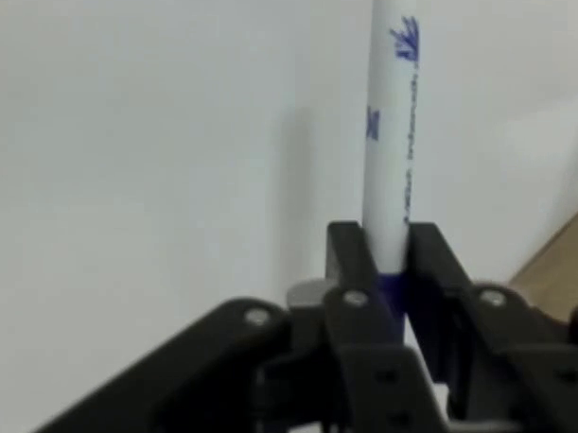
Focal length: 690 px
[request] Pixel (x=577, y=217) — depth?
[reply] Around 23.6 cm.
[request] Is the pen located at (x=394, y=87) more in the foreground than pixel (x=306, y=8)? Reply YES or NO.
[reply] YES.
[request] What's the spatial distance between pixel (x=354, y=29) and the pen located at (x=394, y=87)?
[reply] Around 5.6 cm.
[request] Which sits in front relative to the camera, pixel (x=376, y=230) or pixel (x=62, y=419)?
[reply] Pixel (x=62, y=419).
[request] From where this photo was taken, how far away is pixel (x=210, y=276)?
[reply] Around 22.0 cm.
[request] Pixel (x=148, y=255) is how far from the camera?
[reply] Around 21.4 cm.
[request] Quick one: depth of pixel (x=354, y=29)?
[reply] Around 20.2 cm.
